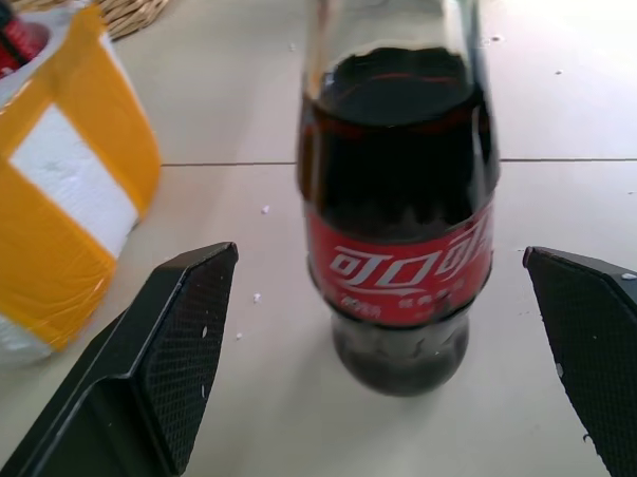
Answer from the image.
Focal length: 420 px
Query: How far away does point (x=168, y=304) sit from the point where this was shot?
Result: About 6.8 cm.
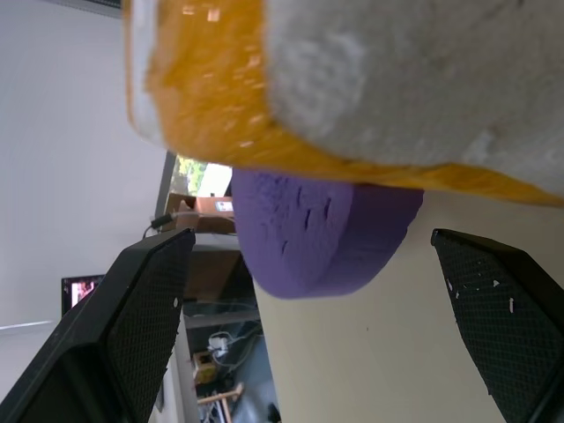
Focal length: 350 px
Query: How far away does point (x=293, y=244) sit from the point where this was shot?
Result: About 11.9 cm.
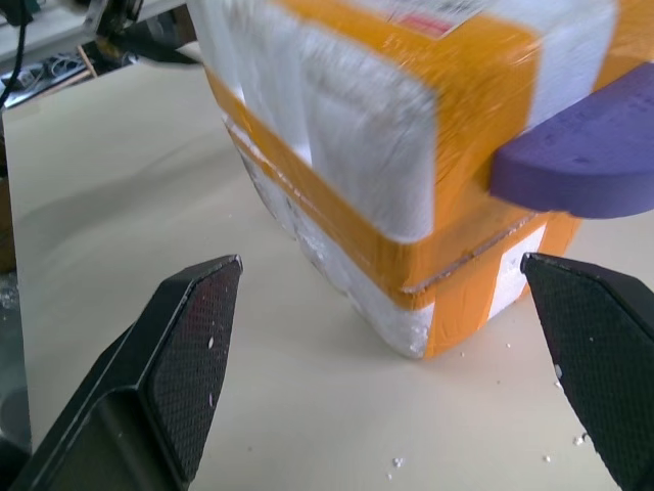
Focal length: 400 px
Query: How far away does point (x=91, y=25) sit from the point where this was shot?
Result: About 31.3 cm.
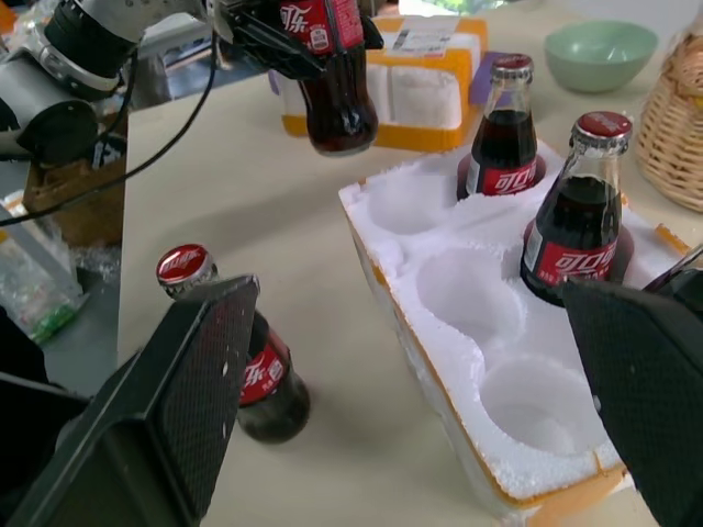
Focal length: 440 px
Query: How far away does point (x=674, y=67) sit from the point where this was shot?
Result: About 41.2 cm.
